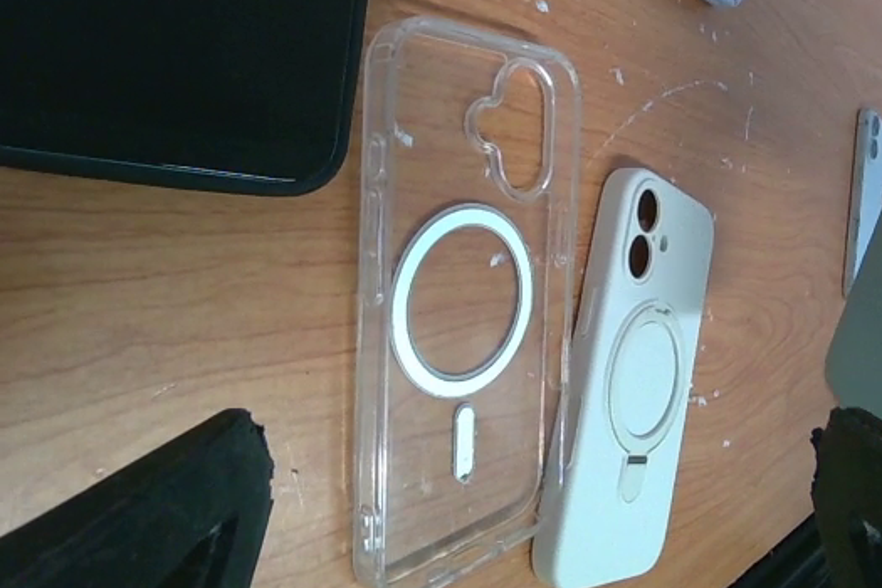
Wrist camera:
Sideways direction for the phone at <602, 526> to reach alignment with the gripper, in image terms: left.
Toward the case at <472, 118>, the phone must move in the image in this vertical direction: up.
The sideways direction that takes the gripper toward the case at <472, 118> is left.
